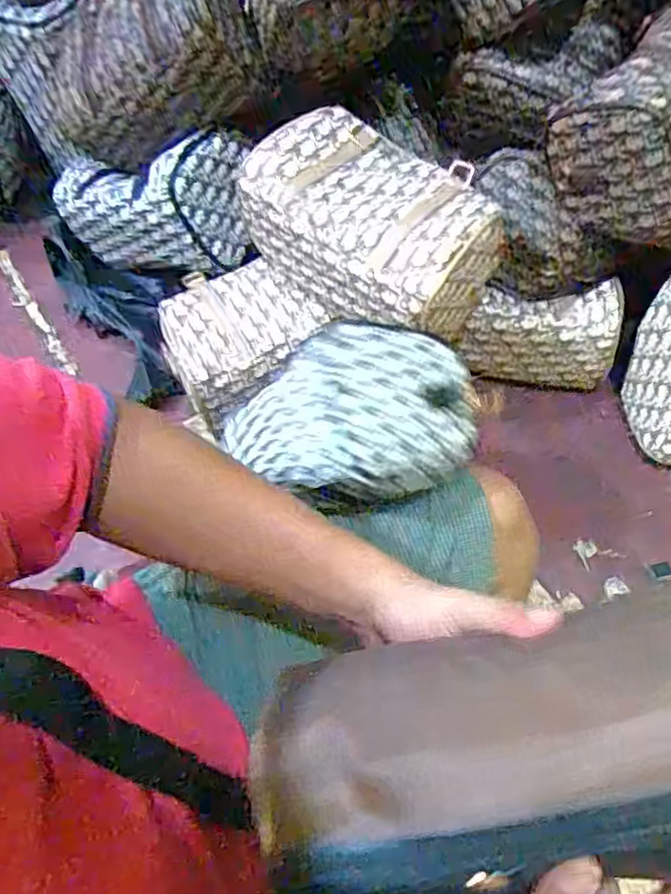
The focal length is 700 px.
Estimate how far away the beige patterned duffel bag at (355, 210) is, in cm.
66.6
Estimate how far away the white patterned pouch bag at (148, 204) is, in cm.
76.5
